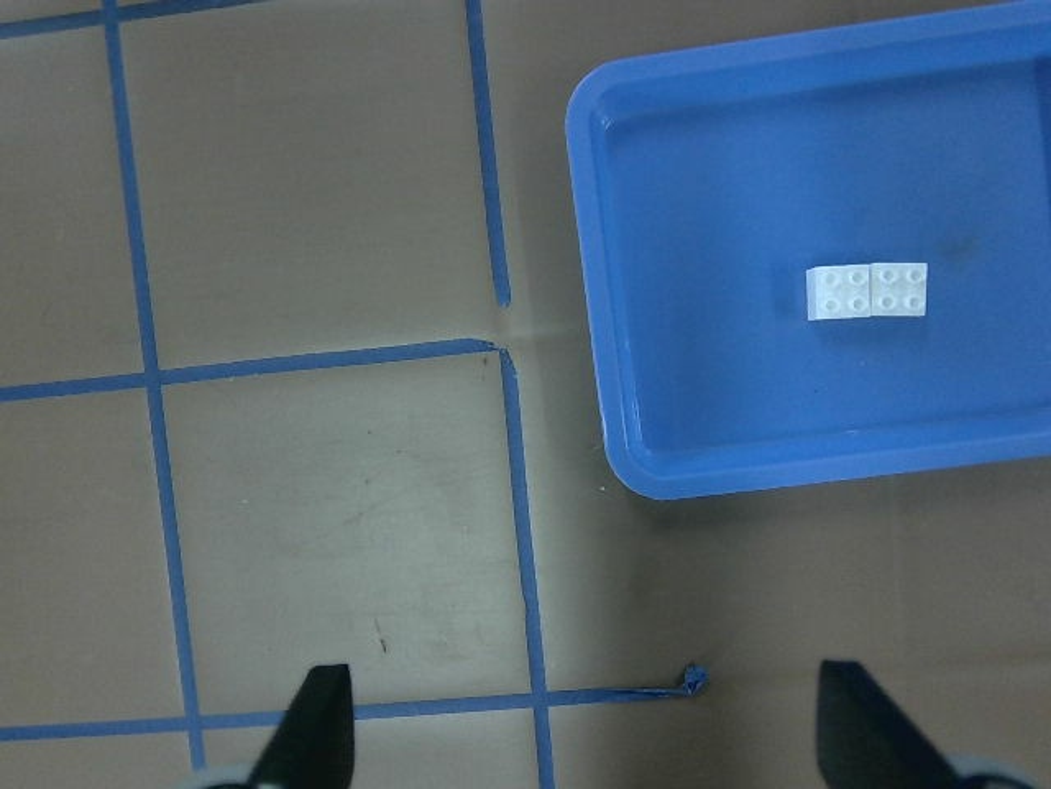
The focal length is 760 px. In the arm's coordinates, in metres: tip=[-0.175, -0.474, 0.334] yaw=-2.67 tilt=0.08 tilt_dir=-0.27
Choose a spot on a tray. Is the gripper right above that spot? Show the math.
Tray: at (790, 477)
Spot straight below the gripper: (581, 458)
Offset right in the image ≈ 0.125 m
Offset up in the image ≈ -0.008 m
Image right, in the arm's axes = (cos(yaw), sin(yaw)) = (cos(-2.67), sin(-2.67)) = (-0.891, -0.454)
Image up, in the arm's axes = (-sin(yaw), cos(yaw)) = (0.454, -0.891)
Move = offset right × image right + offset up × image up = 0.125 × (-0.891, -0.454) + (-0.008) × (0.454, -0.891) = (-0.115, -0.050) m
New position = tip + move = (-0.175, -0.474) + (-0.115, -0.050) = (-0.290, -0.524) m
Length of the move = √((-0.115)² + (-0.050)²) = 0.125 m
Lined up (within 0.02 m)? 0.125 ≥ 0.02, so no
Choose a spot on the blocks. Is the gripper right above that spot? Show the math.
Blocks: at (866, 291)
Spot straight below the gripper: (581, 458)
Offset right in the image ≈ 0.173 m
Offset up in the image ≈ 0.104 m
Image right, in the arm's axes = (cos(yaw), sin(yaw)) = (cos(-2.67), sin(-2.67)) = (-0.891, -0.454)
Image up, in the arm's axes = (-sin(yaw), cos(yaw)) = (0.454, -0.891)
Move = offset right × image right + offset up × image up = 0.173 × (-0.891, -0.454) + 0.104 × (0.454, -0.891) = (-0.107, -0.171) m
New position = tip + move = (-0.175, -0.474) + (-0.107, -0.171) = (-0.282, -0.645) m
Length of the move = √((-0.107)² + (-0.171)²) = 0.202 m
Lined up (within 0.02 m)? 0.202 ≥ 0.02, so no
